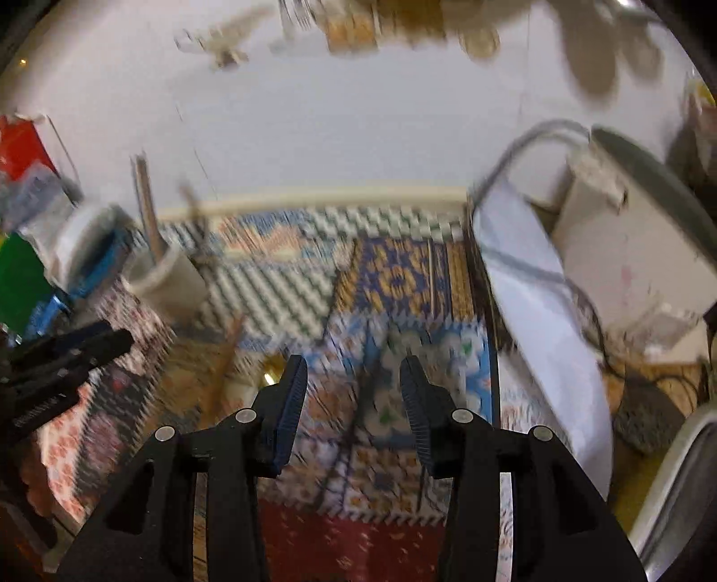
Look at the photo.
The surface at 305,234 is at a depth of 38.5 centimeters.
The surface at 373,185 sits 36.4 centimeters from the camera.
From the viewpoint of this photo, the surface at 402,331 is 28.8 centimeters away.
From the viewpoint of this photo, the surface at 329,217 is 38.4 centimeters away.
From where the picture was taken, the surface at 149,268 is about 29.8 centimeters away.
